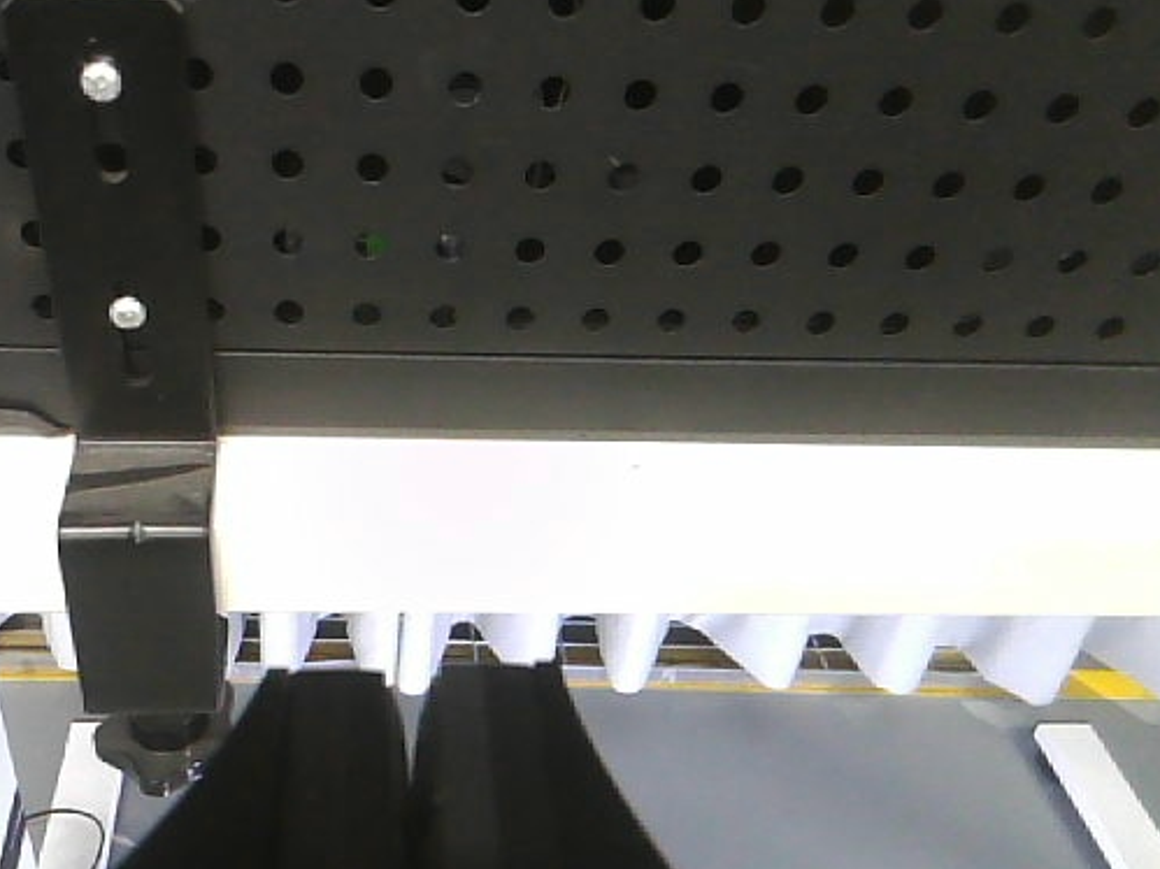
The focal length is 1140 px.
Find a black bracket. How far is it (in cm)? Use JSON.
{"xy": [98, 59], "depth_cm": 20.6}
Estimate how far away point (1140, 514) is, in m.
0.264
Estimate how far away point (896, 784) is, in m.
1.253
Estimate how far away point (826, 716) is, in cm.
132.2
